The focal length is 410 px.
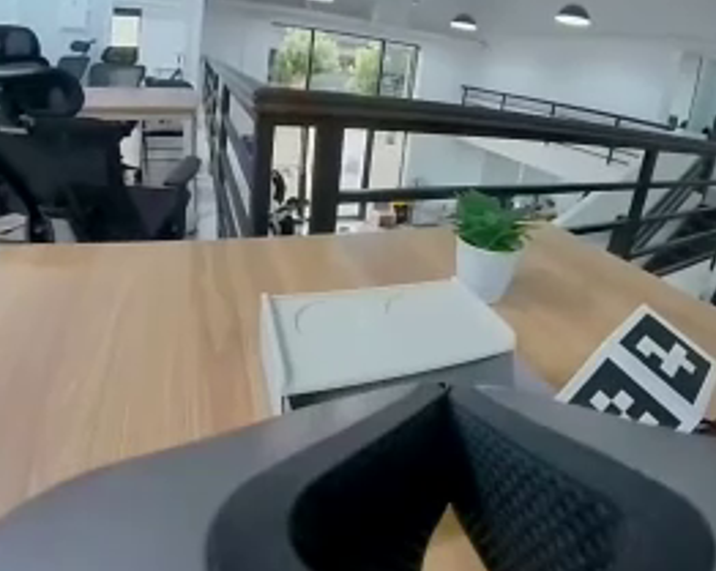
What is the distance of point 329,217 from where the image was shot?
1006 millimetres

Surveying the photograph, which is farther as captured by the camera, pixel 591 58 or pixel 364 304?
pixel 591 58

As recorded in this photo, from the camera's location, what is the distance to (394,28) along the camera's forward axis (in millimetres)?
5679

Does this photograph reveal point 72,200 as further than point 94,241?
No

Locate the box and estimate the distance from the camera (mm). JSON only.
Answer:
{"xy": [381, 334], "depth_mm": 439}

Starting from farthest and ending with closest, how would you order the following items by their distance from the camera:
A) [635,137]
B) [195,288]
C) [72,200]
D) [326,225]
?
[635,137] > [72,200] > [326,225] > [195,288]

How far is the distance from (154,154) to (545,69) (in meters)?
5.348

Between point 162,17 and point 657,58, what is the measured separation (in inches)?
255.96

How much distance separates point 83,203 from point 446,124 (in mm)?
1100

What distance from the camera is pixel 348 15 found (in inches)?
221.59

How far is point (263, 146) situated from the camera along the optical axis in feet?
2.835

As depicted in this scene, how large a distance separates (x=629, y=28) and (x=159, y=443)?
641.3cm

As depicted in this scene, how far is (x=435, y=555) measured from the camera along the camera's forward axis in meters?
0.306

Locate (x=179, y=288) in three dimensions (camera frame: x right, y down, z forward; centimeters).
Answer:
(-26.6, 1.0, 62.1)

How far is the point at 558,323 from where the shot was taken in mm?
593

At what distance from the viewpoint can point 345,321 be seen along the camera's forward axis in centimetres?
45.6

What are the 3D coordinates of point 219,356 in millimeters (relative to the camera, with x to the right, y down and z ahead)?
(-163, 86, 501)

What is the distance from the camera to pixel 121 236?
132.5cm
